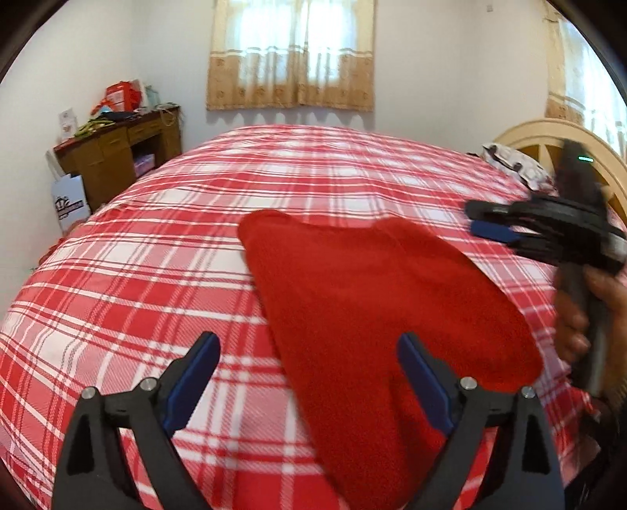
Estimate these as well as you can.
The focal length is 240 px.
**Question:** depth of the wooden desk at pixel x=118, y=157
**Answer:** 1123 millimeters

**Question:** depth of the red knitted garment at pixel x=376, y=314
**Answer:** 186 millimeters

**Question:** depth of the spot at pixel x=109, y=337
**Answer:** 162 millimeters

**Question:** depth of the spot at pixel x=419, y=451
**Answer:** 110 millimeters

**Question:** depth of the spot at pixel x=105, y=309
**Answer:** 183 millimeters

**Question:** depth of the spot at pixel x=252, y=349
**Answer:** 183 millimeters

